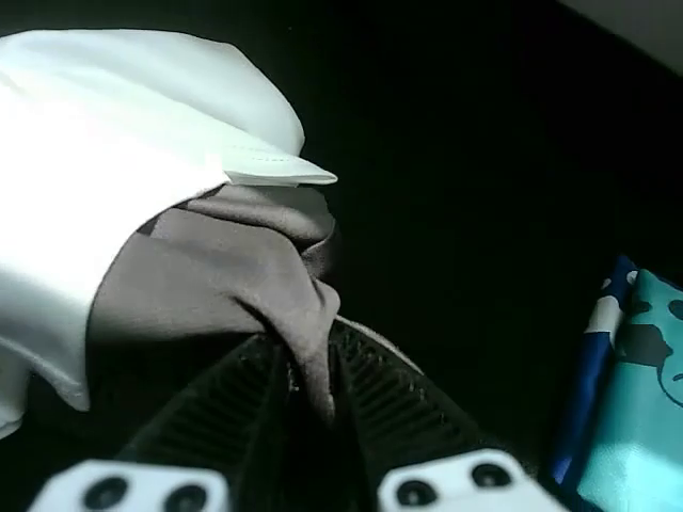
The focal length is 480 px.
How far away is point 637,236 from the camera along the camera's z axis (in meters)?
0.291

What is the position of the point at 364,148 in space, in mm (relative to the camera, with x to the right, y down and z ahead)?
(16, -59, 285)

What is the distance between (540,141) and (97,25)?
0.891ft

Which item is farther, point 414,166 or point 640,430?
point 414,166

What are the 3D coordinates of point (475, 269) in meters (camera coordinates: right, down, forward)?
(0.080, 0.011, 0.278)

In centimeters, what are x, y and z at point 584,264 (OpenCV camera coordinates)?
(14.5, 0.8, 28.5)

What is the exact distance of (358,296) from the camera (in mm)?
270

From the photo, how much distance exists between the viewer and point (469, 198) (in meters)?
0.285

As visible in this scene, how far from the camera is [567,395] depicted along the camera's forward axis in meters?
0.267

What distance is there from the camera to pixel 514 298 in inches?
10.90

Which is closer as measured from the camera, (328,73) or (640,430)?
(640,430)

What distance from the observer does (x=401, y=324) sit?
269mm

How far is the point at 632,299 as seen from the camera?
0.866ft

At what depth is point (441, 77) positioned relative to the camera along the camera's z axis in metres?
0.298

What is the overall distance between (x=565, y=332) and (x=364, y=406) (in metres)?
0.218

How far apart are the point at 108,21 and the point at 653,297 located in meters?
0.341

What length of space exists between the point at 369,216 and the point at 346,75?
88mm

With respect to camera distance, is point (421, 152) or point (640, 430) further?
point (421, 152)

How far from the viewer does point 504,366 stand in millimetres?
270

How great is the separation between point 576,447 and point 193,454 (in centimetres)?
22.3

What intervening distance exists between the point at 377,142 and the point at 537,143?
0.323 feet
